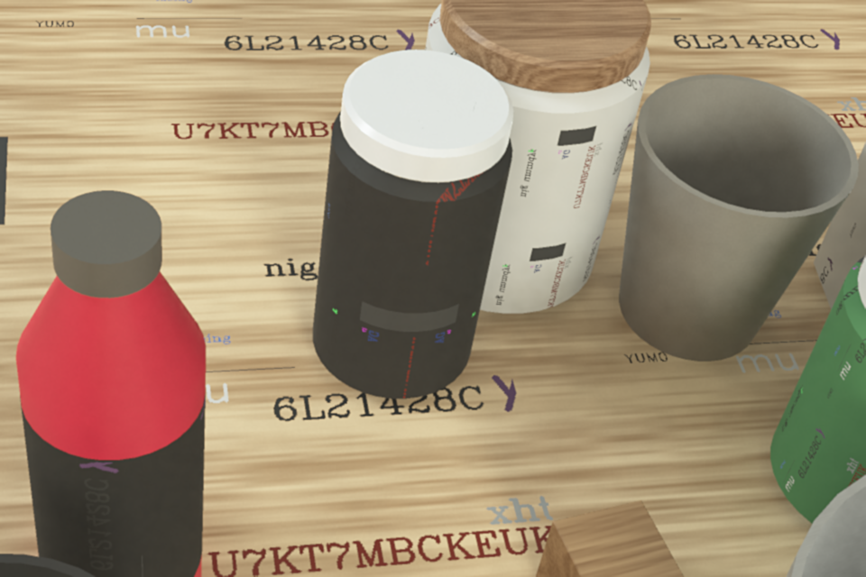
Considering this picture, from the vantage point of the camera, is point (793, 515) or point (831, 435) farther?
point (793, 515)

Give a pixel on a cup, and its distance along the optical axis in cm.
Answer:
(709,246), 56.4 cm

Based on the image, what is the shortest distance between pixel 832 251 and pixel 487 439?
196mm

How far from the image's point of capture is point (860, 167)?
24.83 inches

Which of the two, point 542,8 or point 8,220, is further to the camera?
point 8,220

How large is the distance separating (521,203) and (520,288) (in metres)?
0.048

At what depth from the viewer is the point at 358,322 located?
1.813ft

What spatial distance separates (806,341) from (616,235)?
100 mm

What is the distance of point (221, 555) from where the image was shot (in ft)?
1.713

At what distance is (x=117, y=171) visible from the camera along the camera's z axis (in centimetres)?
66.2

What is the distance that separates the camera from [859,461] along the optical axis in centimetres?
52.7

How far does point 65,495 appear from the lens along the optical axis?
438 mm

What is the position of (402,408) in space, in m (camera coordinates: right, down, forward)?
(-0.012, 0.049, 0.582)

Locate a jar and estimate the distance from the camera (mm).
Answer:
(556, 130), 550 mm

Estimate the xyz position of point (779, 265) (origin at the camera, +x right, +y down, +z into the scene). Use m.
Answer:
(0.139, -0.009, 0.574)

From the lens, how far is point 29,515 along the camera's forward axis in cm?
52.4

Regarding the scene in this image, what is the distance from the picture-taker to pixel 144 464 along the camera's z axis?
1.405 ft

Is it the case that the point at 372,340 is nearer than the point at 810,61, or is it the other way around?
the point at 372,340

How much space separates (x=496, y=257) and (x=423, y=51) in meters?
0.104
